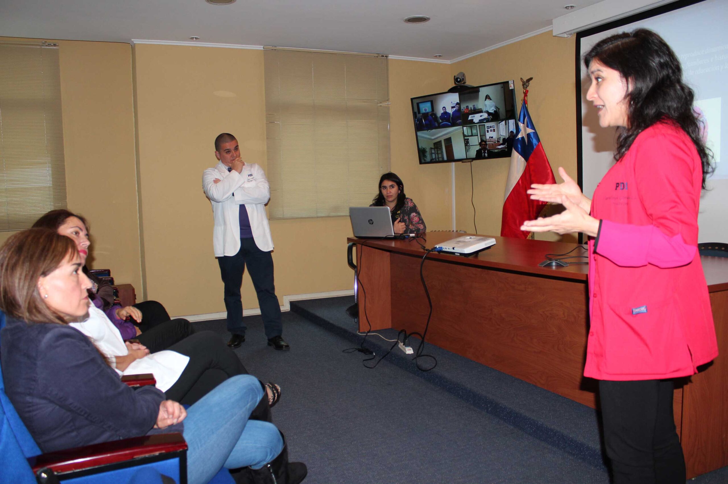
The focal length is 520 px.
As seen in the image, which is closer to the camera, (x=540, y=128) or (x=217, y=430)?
(x=217, y=430)

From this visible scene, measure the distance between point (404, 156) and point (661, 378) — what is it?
15.5 ft

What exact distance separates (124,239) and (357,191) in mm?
2363

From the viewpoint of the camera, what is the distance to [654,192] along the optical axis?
3.95 feet

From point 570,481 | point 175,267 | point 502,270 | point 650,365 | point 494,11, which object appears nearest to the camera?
point 650,365

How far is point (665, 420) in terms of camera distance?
1.33 meters

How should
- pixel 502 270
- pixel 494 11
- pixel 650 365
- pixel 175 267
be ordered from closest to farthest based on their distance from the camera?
pixel 650 365
pixel 502 270
pixel 494 11
pixel 175 267

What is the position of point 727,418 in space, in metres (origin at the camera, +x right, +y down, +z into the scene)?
(1.44, 0.70, 2.07)

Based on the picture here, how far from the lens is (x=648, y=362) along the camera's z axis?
1.26 m

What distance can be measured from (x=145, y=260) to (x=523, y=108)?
148 inches

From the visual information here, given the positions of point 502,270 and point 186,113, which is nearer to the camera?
point 502,270

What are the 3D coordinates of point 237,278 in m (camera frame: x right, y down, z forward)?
(-0.99, 0.29, 4.07)

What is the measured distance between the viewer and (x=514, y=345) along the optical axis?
2910 millimetres

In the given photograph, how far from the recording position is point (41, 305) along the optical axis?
1.27 metres

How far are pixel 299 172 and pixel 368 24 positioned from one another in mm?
1595

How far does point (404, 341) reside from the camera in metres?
3.70

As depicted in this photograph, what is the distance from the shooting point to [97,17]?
13.4ft

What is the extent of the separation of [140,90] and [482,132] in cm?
323

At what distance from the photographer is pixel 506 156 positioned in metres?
5.03

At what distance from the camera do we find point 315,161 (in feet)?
17.7

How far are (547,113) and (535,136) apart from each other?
26 cm

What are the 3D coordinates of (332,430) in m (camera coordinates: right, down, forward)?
(-0.16, 0.95, 2.62)

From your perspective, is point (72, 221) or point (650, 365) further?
point (72, 221)
